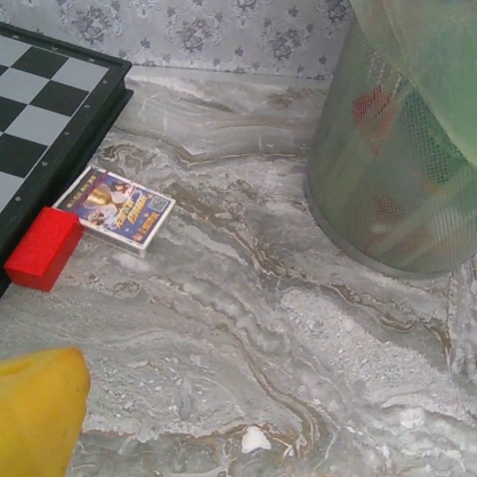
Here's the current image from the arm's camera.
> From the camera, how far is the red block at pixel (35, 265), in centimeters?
approximately 34 centimeters
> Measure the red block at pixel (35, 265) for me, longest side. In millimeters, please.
approximately 65 millimeters
